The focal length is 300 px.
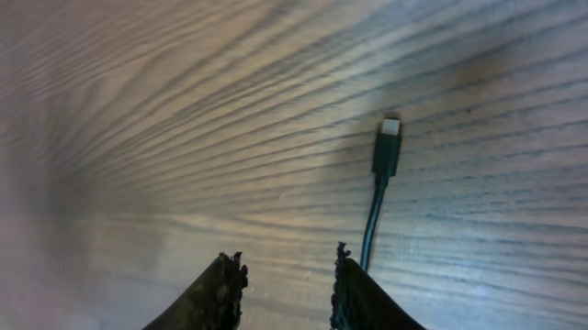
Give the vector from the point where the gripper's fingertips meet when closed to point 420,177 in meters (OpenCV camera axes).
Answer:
(0.064, -0.028, 0.053)

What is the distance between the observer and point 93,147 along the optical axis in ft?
0.900

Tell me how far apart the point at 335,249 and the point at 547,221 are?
10.5cm

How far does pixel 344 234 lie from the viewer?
17.9 cm

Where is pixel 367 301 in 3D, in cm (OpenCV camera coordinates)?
(1.7, 3.0, 6.5)

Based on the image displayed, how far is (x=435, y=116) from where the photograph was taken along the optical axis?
13.6cm

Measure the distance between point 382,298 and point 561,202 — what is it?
0.112m

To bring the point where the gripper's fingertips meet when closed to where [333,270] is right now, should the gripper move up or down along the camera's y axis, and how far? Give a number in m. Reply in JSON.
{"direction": "down", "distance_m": 0.034}

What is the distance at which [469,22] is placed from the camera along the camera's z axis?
120mm

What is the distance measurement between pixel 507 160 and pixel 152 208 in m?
0.258

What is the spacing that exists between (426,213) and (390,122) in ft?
0.167

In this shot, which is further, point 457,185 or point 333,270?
point 333,270

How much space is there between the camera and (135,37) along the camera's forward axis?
0.207 metres

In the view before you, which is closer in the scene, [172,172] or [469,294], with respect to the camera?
[469,294]

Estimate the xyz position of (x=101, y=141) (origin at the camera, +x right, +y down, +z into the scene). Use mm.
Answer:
(-170, -20, 266)

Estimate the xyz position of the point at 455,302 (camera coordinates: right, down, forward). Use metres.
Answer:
(0.089, 0.075, 0.160)

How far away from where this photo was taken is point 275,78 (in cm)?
16.8

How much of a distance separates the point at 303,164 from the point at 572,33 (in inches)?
4.99

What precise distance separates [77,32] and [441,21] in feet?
0.855

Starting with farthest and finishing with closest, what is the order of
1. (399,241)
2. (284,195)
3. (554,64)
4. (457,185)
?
(284,195), (399,241), (457,185), (554,64)

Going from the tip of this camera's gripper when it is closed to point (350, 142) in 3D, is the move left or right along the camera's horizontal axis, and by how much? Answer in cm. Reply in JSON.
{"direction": "right", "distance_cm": 3.2}

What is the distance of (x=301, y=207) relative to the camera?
187 mm

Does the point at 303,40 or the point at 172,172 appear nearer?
the point at 303,40

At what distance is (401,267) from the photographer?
16.8 centimetres

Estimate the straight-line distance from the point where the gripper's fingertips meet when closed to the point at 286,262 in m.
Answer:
0.118

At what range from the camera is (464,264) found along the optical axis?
0.152m

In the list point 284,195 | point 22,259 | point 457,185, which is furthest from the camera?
point 22,259
